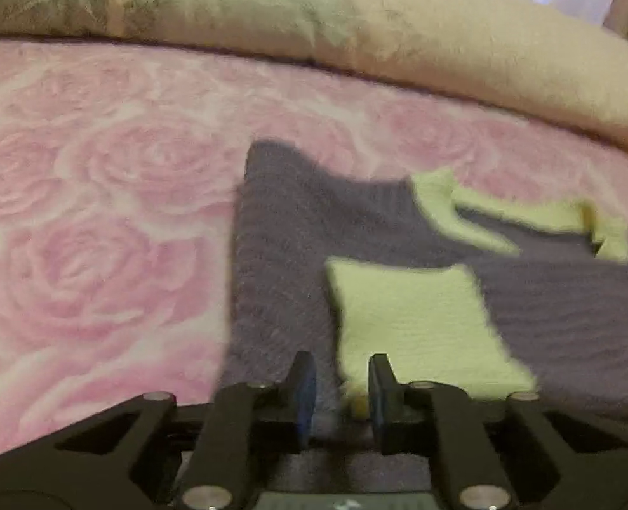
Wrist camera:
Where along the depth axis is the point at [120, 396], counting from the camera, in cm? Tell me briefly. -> 17.2 cm from the camera.
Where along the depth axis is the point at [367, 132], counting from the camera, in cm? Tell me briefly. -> 40.5 cm from the camera.
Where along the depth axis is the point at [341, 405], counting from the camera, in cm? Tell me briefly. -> 16.6 cm from the camera.
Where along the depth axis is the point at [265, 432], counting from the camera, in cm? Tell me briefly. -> 9.1 cm from the camera.
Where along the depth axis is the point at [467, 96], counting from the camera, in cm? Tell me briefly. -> 52.0 cm from the camera.
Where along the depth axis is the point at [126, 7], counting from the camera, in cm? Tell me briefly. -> 43.7 cm from the camera.
